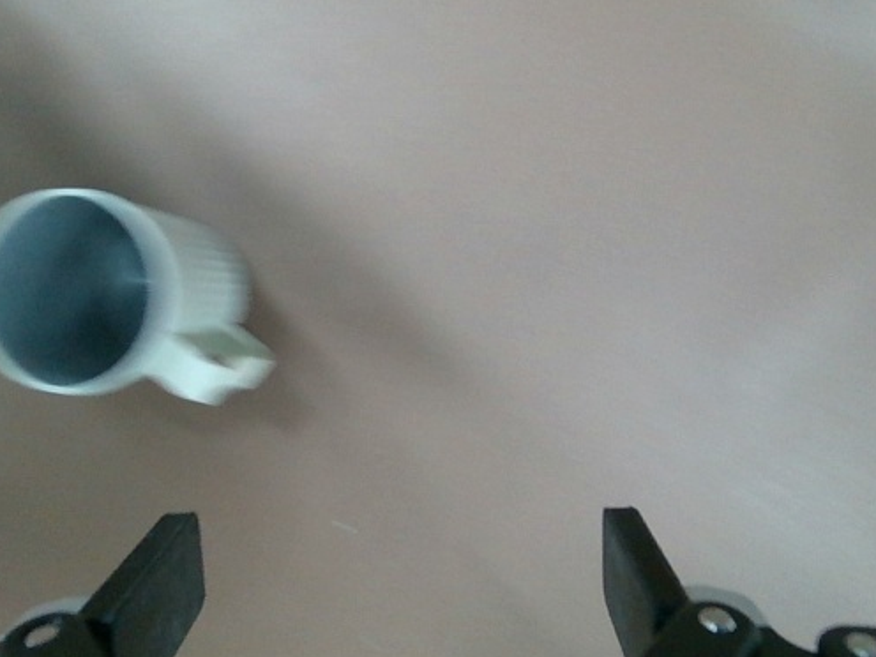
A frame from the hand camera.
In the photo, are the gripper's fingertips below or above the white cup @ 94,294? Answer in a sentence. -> The gripper's fingertips appear below the white cup @ 94,294 in the photo.
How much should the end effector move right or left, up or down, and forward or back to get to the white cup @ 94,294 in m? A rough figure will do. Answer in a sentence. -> The fingertips will meet the white cup @ 94,294 after a gripper-frame move of 0.16 m left, 0.03 m up and 0.16 m forward.
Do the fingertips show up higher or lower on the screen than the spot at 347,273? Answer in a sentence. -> In the picture, the fingertips appear lower than the spot at 347,273.
